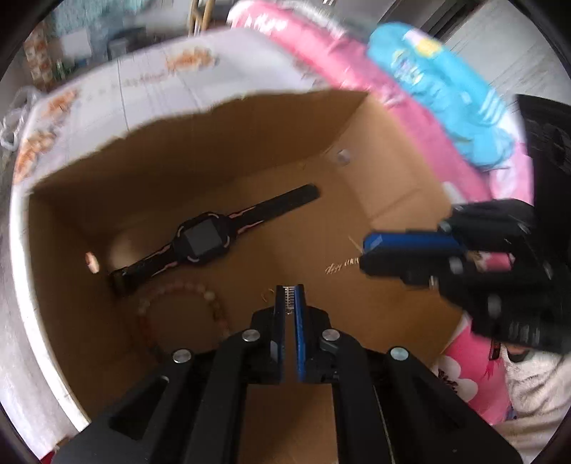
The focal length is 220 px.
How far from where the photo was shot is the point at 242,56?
29.8 cm

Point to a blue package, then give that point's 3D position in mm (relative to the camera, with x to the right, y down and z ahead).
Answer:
(439, 82), at (425, -435, 370)

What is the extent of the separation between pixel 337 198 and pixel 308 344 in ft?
0.672

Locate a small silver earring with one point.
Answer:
(290, 298)

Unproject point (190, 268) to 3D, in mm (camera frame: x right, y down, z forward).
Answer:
(-84, 25, 179)

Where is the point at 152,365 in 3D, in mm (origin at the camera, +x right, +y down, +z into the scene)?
(-114, 107, 140)

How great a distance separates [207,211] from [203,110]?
0.104 m

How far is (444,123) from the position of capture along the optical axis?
0.417 m

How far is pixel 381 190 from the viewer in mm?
228

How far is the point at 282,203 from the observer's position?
0.731 ft

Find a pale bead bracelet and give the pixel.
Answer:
(186,289)

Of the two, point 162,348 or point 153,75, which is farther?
point 153,75

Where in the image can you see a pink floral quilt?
(311,46)

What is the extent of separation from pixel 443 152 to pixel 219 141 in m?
0.473

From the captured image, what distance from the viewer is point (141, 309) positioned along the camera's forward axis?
15.4cm

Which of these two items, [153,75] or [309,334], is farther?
[153,75]

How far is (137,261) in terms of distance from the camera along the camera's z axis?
0.163 metres

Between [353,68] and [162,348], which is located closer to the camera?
[162,348]

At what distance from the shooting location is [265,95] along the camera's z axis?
12.7cm

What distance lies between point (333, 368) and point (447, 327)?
138 millimetres

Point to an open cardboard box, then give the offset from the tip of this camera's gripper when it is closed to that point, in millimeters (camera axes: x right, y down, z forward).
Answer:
(389,150), offset (107, -127, 63)

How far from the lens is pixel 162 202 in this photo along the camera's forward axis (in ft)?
0.574
